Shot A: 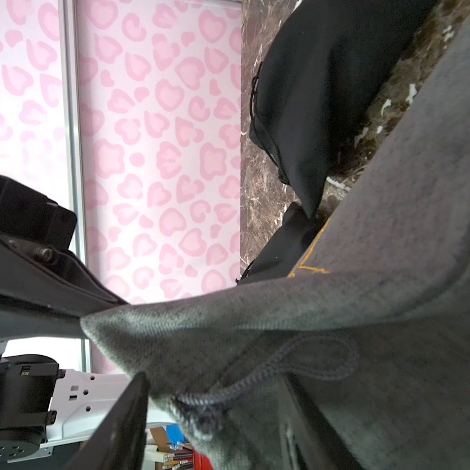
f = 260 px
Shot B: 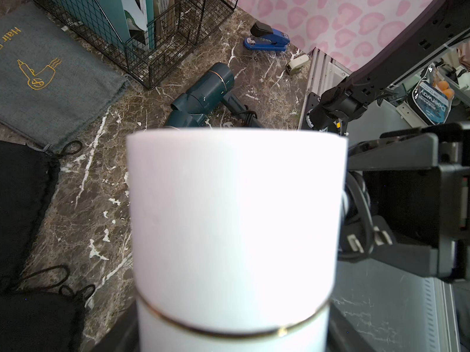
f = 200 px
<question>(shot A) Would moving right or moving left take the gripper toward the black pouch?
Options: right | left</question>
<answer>right</answer>
